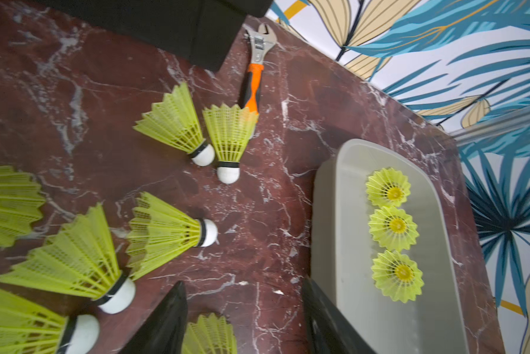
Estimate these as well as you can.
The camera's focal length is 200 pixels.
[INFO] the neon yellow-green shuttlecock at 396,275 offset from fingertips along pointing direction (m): 0.149
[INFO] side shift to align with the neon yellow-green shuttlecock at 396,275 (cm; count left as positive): -23.8
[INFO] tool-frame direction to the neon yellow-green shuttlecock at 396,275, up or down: down
